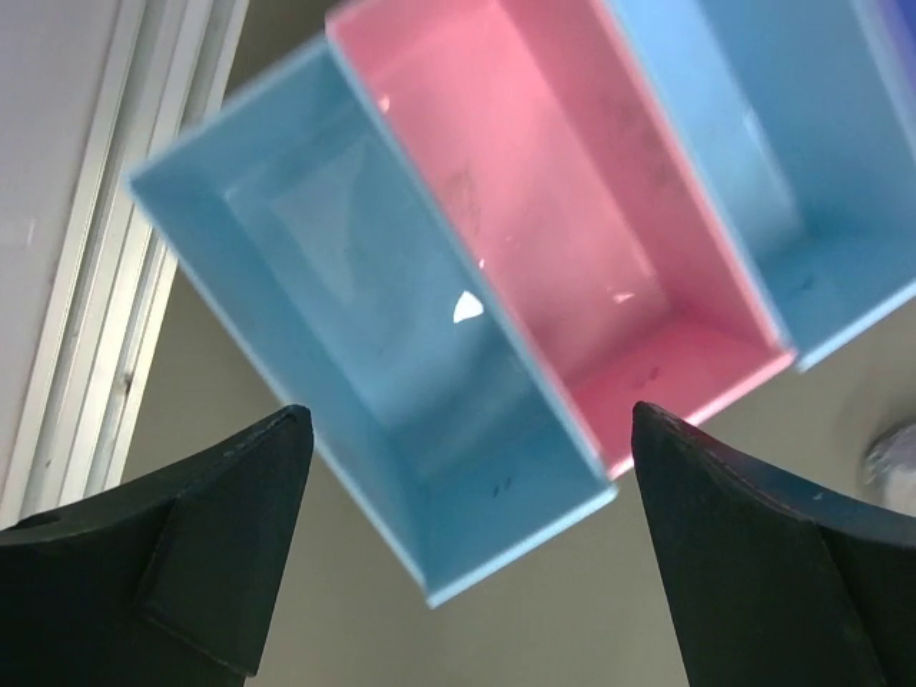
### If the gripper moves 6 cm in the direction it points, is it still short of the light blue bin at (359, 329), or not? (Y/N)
Y

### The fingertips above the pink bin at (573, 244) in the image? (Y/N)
N.

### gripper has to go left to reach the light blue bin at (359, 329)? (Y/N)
Y

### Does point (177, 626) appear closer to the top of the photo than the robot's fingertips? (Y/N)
N.

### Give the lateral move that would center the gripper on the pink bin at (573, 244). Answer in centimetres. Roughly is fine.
Estimate: 4 cm to the right.

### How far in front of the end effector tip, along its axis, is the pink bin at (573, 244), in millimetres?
Approx. 109 mm.

